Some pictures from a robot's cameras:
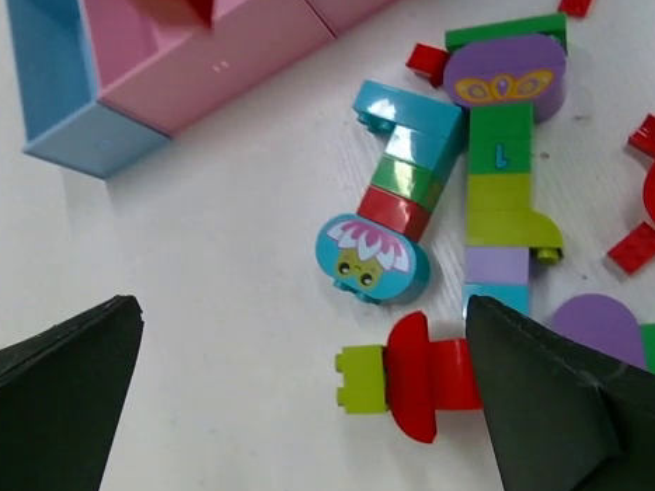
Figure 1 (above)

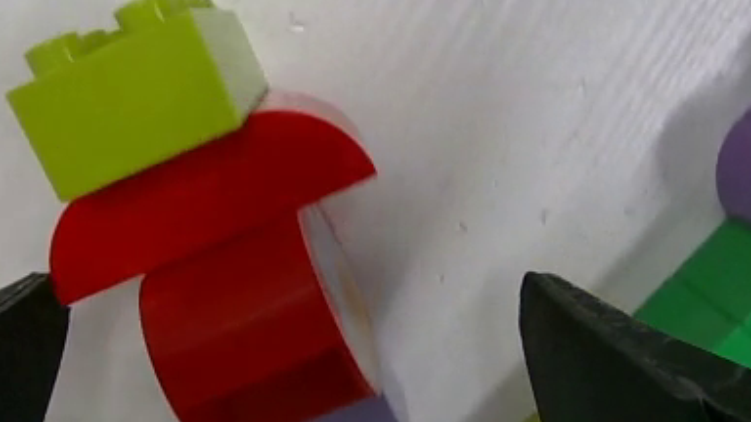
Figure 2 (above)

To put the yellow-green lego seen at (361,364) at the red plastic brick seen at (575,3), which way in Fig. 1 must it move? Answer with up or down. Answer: up
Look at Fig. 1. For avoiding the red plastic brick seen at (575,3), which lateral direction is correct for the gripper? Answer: left
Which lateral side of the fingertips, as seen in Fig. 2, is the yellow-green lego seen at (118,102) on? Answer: left
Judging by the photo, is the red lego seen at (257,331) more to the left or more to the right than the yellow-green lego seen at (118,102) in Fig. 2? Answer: right
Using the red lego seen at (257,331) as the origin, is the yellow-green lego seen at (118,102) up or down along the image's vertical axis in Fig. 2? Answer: up
